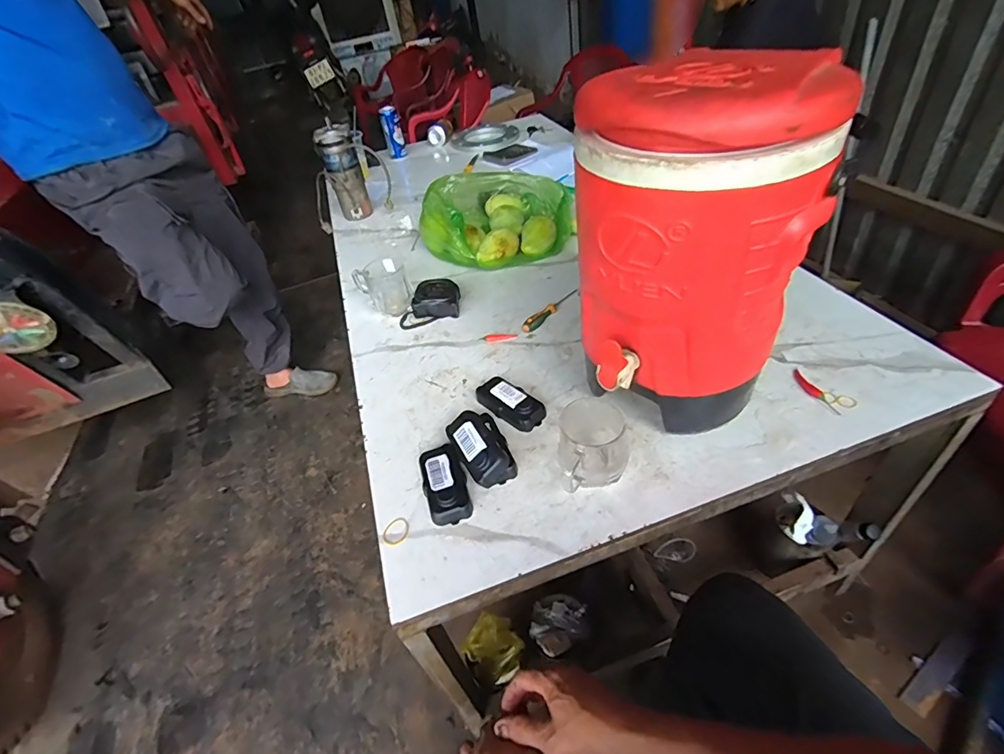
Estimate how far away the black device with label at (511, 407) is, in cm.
68.9
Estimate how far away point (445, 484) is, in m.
0.587
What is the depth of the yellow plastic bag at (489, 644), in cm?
85.7
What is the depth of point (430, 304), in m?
0.870
